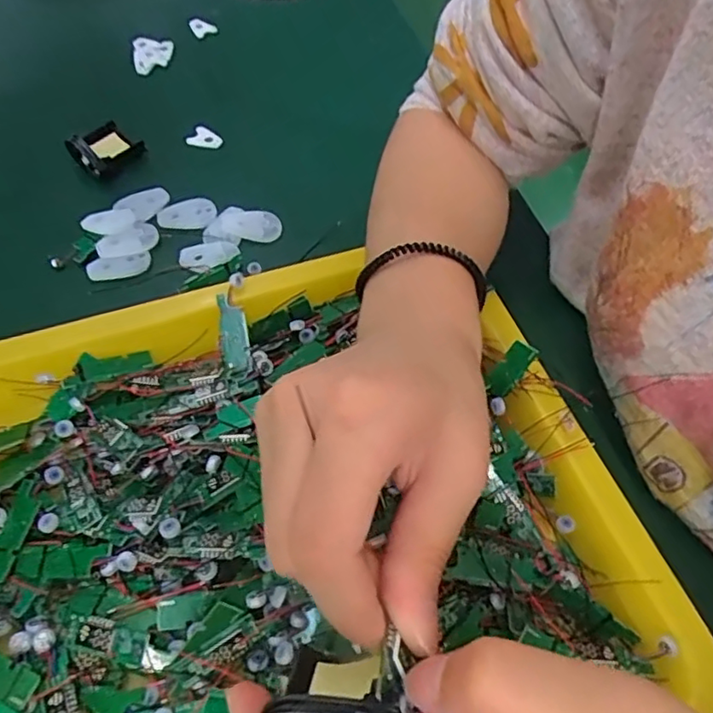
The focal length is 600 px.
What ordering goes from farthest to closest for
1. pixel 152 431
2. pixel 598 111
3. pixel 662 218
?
pixel 152 431, pixel 598 111, pixel 662 218

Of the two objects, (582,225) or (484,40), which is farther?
(582,225)

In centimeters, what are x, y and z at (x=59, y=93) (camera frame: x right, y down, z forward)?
(-33.6, -29.8, 68.0)

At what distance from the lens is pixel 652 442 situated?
0.270m

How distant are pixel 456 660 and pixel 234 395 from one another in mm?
166

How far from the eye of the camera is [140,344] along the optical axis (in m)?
0.302

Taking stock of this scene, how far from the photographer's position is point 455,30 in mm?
282

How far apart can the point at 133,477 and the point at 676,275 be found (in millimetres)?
243

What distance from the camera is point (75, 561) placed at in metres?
0.246

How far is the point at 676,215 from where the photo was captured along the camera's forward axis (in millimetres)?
220

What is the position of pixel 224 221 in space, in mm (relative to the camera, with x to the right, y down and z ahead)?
(-81, -83, 371)

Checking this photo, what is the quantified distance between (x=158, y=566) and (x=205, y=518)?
2.6cm

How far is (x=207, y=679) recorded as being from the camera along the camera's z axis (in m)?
0.230

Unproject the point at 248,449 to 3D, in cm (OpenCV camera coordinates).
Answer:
(-4.6, 4.0, 25.5)

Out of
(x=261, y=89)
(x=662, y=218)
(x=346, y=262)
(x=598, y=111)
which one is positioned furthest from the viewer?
(x=261, y=89)

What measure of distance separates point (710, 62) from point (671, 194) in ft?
0.146

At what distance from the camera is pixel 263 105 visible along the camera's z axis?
0.784 m

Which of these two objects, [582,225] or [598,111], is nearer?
[598,111]

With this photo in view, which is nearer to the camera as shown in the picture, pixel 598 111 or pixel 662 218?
pixel 662 218

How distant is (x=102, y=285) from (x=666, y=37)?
0.298m

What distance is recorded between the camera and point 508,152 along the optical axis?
0.983 ft

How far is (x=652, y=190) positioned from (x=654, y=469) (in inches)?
5.04

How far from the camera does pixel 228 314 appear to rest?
304mm
